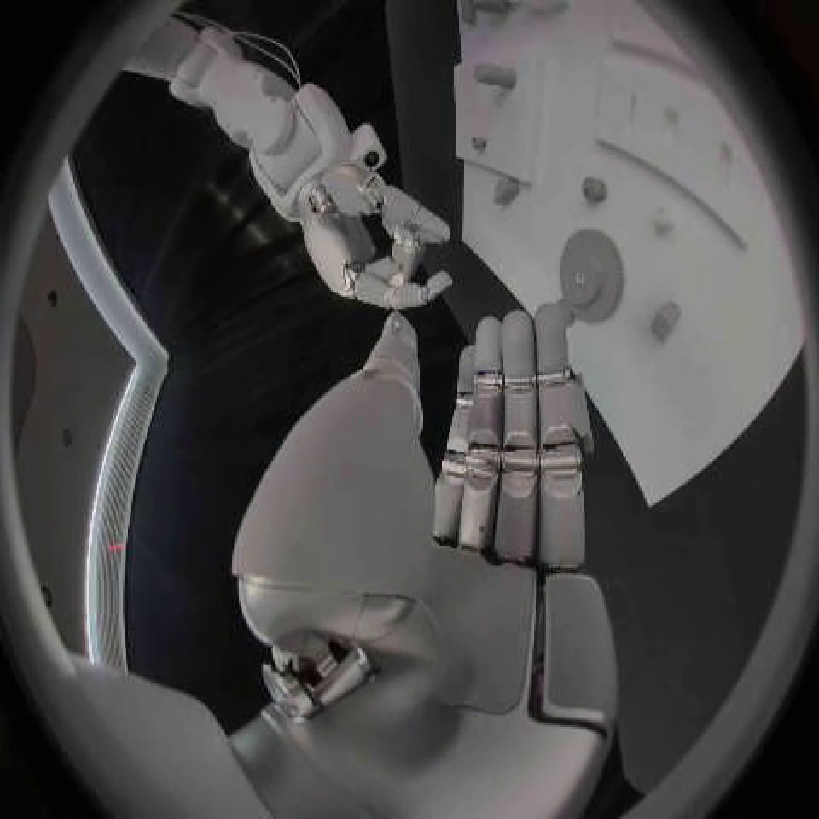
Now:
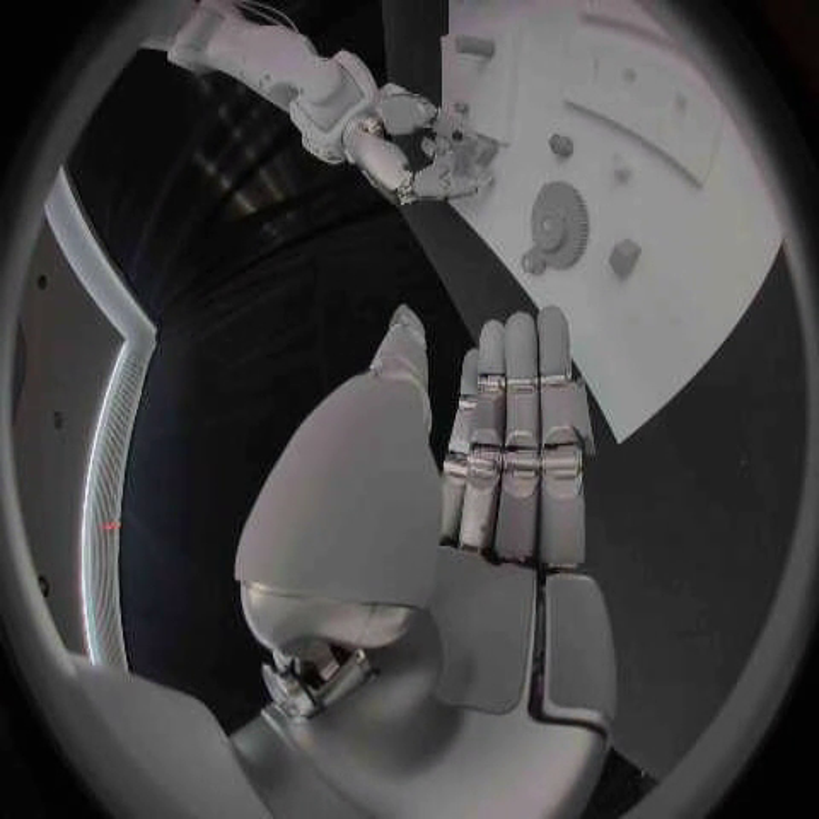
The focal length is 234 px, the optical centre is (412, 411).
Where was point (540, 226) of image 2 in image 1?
[571, 278]
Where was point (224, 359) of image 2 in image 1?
[236, 389]
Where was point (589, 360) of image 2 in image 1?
[620, 420]
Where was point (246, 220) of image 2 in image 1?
[260, 252]
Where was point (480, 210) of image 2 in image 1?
[500, 254]
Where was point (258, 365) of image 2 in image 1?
[270, 399]
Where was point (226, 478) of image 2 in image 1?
[236, 511]
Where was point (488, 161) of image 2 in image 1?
[509, 201]
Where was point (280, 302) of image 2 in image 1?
[293, 335]
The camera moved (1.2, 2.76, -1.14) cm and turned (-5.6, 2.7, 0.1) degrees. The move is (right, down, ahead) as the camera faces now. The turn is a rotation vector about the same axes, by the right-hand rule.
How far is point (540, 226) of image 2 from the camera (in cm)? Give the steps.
Same point in image 1: (571, 278)
Lens distortion: too large to triangulate
Depth by eye ≈ 17.0 cm
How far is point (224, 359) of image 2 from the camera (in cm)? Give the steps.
Same point in image 1: (236, 389)
Lens distortion: too large to triangulate
Depth by eye ≈ 82.2 cm
